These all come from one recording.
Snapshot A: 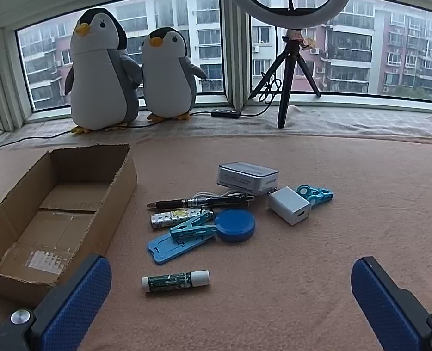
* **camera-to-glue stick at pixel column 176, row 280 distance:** 10.8 inches.
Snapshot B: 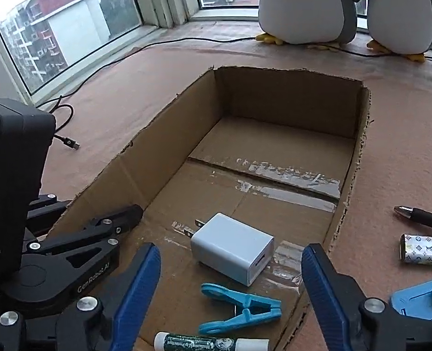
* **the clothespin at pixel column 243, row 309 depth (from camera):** 6.3 inches.
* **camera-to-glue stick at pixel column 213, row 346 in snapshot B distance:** 5.7 inches.
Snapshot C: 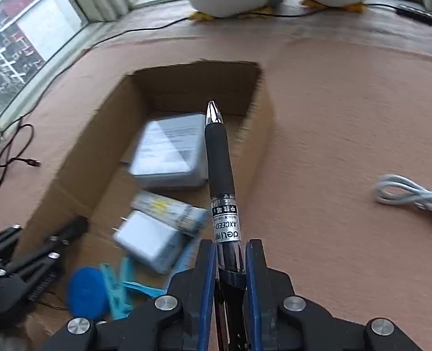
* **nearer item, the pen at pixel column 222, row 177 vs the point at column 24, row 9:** The pen at pixel column 222, row 177.
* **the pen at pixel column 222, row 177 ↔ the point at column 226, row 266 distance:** 1.6 inches.
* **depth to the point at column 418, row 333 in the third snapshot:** 5.3 inches.
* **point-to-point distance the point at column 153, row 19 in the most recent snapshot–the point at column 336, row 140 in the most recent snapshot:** 19.9 inches.
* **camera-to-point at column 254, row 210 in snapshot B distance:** 9.1 inches.
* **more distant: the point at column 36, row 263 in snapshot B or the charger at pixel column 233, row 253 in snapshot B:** The charger at pixel column 233, row 253 in snapshot B.
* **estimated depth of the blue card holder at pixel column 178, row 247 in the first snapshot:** 12.8 inches.
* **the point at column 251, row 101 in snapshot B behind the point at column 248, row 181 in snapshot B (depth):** 1.8 inches.
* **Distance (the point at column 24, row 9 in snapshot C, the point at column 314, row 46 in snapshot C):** 25.8 inches.
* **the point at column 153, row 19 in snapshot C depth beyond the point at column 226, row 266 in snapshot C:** 17.5 inches.
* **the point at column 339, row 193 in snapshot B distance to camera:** 8.7 inches.
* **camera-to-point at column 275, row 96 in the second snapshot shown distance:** 11.0 inches.
